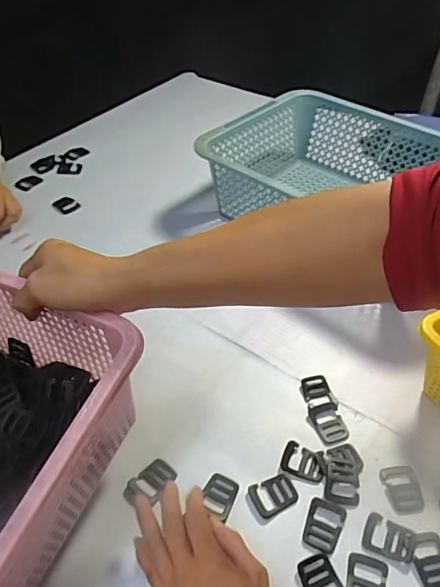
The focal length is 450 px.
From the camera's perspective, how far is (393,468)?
440mm

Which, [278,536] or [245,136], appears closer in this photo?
[278,536]

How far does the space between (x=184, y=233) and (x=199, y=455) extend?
1.253ft

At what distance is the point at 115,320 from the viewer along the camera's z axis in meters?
0.345

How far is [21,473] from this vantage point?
1.151 ft

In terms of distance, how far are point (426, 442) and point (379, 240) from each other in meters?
0.296

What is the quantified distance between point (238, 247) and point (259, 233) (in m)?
0.017

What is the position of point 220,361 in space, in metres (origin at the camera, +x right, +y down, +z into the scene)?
(0.001, 0.081, 0.534)

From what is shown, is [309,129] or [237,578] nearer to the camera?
[237,578]

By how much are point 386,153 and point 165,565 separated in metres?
0.702

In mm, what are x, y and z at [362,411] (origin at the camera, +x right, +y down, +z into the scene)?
(157, 130, 489)

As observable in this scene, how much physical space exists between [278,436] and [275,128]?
0.540m

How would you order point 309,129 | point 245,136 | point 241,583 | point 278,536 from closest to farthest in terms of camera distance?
point 241,583 → point 278,536 → point 245,136 → point 309,129

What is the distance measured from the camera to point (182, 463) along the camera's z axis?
450 millimetres

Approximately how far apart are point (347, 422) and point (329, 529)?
11.7 centimetres

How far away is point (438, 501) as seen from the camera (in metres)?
0.417

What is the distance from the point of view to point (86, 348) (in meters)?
0.392

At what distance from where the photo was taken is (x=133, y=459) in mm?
447

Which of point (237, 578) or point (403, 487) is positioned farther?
point (403, 487)

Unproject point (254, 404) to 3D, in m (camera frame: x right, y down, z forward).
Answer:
(0.038, 0.125, 0.501)

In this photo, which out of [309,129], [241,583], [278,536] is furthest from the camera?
[309,129]

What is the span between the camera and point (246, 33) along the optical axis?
0.907 m

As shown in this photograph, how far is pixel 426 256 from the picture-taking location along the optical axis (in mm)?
240
